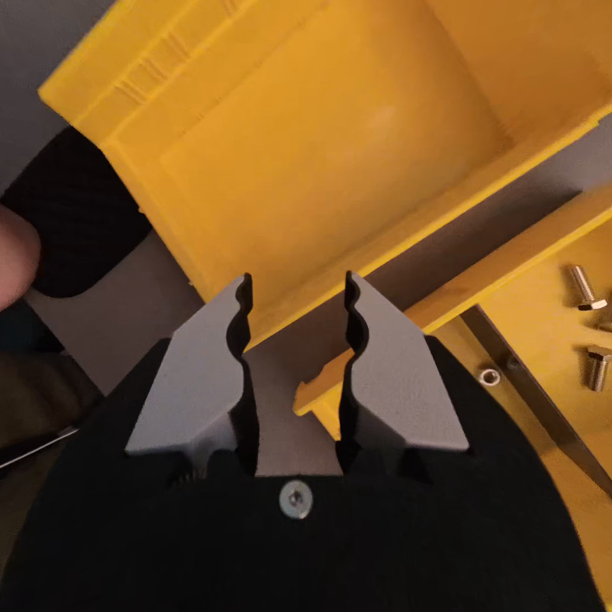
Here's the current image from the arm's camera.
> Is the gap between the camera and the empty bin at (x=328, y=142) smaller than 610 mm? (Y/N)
Y
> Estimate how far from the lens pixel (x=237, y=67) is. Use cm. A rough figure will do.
about 24 cm
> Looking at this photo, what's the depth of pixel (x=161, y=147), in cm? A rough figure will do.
about 27 cm
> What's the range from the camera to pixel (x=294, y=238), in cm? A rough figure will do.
about 27 cm
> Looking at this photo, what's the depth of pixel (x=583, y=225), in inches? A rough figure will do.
about 6 in
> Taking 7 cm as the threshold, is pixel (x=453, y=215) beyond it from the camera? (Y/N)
Y
